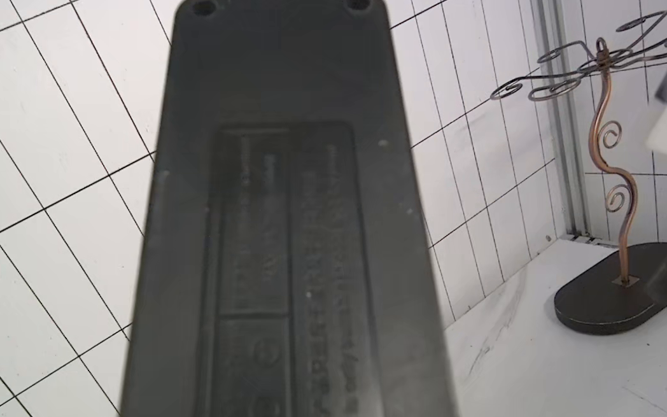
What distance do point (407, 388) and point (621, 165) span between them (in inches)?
34.95

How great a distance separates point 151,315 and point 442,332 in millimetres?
48

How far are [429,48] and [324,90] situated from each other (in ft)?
2.128

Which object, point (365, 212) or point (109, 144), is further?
point (109, 144)

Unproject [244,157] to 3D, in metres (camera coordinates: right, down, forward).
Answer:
(-0.018, -0.009, 0.084)

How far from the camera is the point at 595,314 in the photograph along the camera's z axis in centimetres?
62.7

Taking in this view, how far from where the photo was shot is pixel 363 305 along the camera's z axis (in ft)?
0.236

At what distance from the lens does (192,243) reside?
0.244 feet

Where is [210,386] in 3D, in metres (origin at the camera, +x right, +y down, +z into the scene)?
(-0.019, 0.026, 0.062)

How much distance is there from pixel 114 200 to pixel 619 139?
79.7 cm

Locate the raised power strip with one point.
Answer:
[286,283]

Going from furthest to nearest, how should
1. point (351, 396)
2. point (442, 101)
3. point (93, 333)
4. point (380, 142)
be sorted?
point (442, 101) > point (93, 333) > point (380, 142) > point (351, 396)

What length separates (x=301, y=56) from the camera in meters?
0.098

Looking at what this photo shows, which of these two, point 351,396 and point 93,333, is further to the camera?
point 93,333

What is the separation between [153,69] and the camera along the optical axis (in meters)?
0.496

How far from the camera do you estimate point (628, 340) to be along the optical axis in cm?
59.1

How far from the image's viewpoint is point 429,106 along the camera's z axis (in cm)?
70.9

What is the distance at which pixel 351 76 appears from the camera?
0.097m
